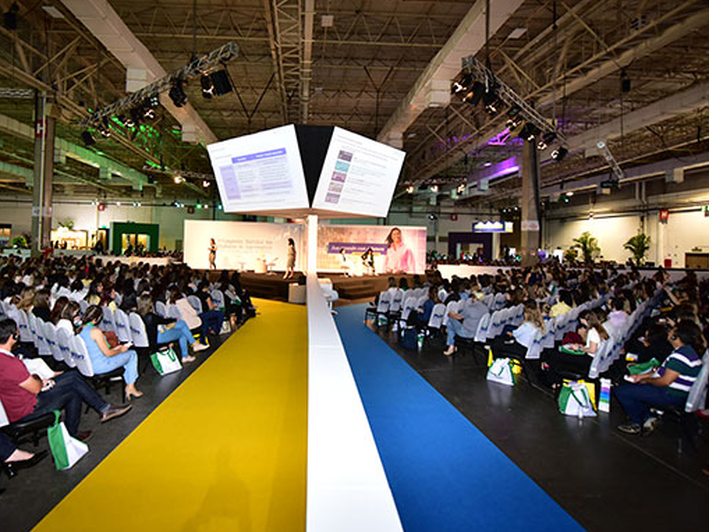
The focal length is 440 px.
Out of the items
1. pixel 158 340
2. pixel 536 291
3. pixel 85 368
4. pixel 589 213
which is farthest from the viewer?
pixel 589 213

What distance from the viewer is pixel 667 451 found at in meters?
4.01

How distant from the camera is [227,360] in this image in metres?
6.15

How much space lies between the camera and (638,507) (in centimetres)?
313

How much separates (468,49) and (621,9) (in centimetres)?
313

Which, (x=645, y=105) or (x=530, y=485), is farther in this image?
(x=645, y=105)

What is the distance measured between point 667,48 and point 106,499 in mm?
13500

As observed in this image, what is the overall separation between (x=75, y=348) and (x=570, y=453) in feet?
14.6

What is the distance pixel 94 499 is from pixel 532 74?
1316 centimetres

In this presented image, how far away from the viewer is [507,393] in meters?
5.38

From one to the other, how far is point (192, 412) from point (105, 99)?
14.3 meters

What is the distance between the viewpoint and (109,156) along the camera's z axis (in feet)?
68.2

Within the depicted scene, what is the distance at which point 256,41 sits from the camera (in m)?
10.4

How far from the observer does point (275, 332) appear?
8256mm

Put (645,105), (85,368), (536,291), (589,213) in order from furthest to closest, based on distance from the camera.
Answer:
(589,213)
(645,105)
(536,291)
(85,368)

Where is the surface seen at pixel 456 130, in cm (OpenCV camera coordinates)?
(408, -561, 1851)

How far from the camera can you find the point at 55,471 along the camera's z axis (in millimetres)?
3009

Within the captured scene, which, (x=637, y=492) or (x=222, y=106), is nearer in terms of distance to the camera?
(x=637, y=492)

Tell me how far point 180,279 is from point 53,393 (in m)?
4.36

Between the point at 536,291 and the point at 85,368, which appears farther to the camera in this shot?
the point at 536,291

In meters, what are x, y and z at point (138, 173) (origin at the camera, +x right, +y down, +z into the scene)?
(-13.17, -5.64, 25.38)

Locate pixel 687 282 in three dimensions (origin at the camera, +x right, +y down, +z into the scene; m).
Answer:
(6.37, 0.29, 9.26)

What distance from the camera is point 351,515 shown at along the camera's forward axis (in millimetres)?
1590
